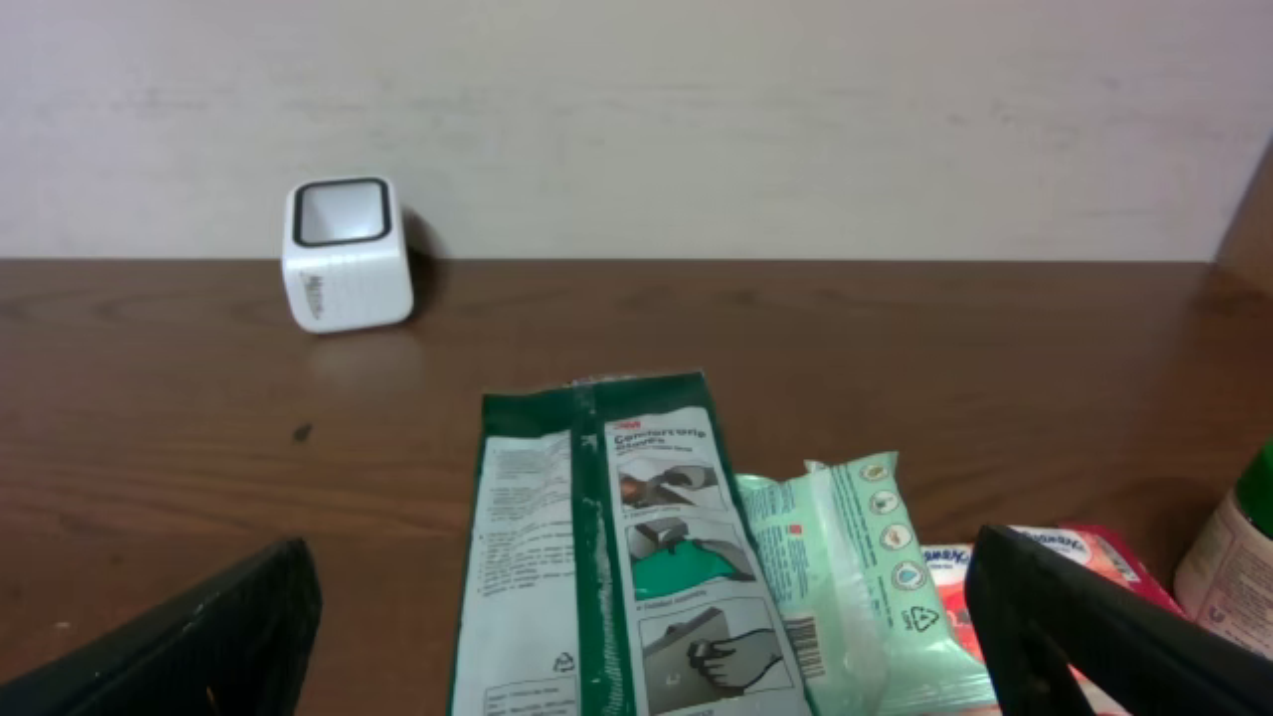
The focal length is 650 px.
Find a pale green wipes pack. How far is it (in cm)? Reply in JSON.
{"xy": [886, 665], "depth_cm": 22.5}
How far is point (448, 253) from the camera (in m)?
0.61
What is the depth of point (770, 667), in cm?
22.6
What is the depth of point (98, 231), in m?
0.60
